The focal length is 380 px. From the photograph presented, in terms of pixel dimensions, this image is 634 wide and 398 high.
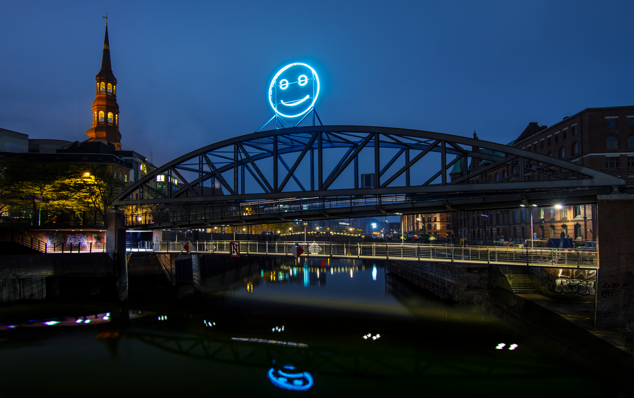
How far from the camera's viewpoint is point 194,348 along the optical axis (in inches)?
1040

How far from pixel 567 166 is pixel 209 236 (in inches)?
2694

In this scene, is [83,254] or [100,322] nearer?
[100,322]

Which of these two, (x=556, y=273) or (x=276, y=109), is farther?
(x=276, y=109)

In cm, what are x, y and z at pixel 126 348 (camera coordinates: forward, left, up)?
(2645, 1316, -1036)

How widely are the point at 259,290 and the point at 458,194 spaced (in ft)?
95.1

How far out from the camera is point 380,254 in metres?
49.6

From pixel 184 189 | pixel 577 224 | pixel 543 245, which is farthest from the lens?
pixel 577 224

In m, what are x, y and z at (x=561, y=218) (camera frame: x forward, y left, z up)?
(63.50, -40.52, -3.21)

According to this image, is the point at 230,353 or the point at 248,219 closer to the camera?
the point at 230,353

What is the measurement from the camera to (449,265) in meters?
42.0

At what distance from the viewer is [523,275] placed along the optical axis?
36.2m

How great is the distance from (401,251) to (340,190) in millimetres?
6703

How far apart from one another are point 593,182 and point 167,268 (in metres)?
44.3

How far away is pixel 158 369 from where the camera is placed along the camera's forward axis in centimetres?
2305

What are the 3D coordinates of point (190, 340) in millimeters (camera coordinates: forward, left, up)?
(28203, 9332, -10446)

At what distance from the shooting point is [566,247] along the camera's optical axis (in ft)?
118

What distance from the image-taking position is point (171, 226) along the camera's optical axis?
40.5 meters

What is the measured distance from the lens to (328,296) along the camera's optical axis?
147 ft

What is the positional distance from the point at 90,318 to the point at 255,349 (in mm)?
16621

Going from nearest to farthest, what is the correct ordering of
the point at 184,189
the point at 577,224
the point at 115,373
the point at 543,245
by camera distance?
the point at 115,373 → the point at 184,189 → the point at 543,245 → the point at 577,224

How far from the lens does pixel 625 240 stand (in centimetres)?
2188

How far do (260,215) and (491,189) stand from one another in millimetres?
19363
